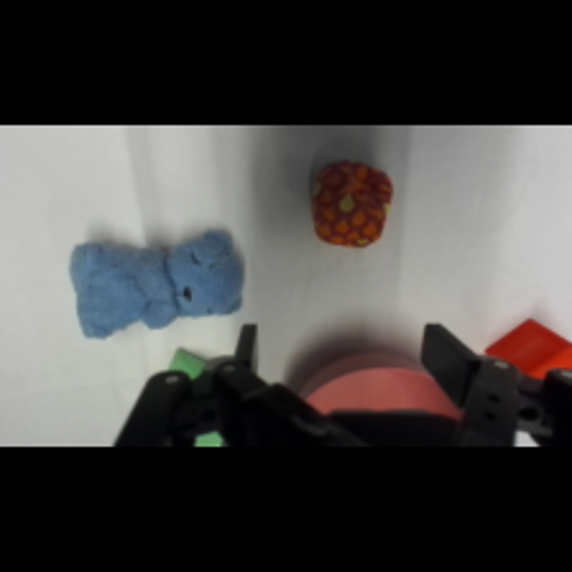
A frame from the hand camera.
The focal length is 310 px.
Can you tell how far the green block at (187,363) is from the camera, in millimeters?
Looks like 319 mm.
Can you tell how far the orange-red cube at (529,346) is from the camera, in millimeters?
Looks like 296 mm.
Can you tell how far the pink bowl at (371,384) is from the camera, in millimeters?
Looks like 334 mm.
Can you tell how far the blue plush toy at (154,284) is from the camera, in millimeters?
Looks like 246 mm.
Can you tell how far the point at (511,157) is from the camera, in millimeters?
Looks like 268 mm.
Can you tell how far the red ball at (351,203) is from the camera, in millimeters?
Looks like 227 mm.
